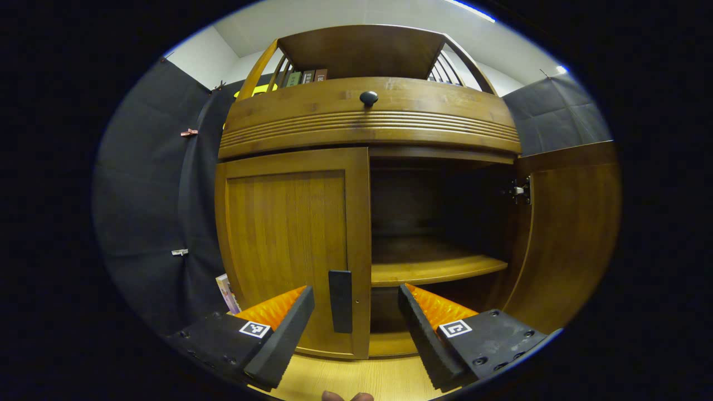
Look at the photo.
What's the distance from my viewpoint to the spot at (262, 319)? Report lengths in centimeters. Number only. 7.9
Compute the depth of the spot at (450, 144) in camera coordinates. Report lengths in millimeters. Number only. 232
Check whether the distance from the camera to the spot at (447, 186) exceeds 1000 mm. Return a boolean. false
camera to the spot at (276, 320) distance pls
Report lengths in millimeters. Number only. 83
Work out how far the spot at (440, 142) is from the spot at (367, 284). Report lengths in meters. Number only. 0.271
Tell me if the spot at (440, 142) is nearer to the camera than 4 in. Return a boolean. false
